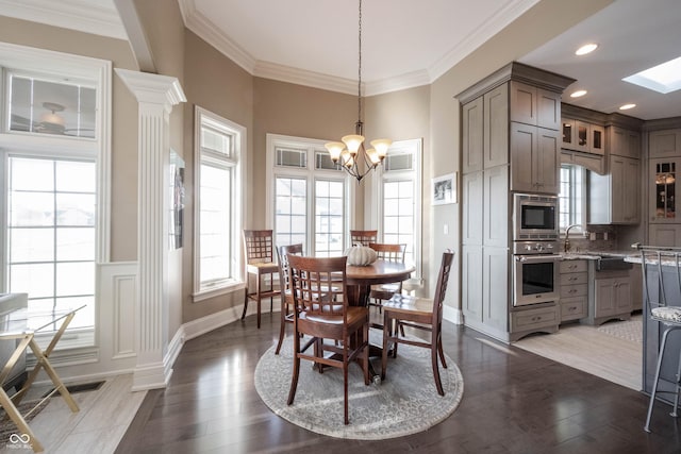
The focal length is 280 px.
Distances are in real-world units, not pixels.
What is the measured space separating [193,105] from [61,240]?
1901 millimetres

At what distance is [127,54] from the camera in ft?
8.03

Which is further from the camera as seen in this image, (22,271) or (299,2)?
(299,2)

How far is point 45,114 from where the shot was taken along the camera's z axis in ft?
7.72

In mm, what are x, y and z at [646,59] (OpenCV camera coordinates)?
(3132, -1721, 2867)

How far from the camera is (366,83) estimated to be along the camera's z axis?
4730 millimetres

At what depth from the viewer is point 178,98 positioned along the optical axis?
8.22ft

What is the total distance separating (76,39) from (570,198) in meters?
6.26

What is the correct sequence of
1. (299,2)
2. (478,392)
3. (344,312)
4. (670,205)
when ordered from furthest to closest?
(670,205) > (299,2) > (478,392) > (344,312)

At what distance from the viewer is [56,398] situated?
210 cm

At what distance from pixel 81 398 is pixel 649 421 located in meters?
3.97

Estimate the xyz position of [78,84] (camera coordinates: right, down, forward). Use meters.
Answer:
(-2.29, -1.24, 2.44)

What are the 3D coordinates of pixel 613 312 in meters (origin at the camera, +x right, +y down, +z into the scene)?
(3.63, 1.13, 3.73)

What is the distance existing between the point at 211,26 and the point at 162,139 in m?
1.99

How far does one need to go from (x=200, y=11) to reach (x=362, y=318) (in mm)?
3731

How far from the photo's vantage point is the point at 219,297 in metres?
3.65

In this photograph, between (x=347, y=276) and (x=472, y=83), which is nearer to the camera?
(x=347, y=276)

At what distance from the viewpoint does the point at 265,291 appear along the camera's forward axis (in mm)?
3904

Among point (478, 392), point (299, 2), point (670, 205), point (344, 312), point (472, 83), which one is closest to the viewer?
point (344, 312)

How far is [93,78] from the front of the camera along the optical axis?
242cm

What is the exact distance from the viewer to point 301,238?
4.57m

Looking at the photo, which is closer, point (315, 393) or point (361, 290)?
point (315, 393)

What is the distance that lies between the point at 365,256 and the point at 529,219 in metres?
2.00
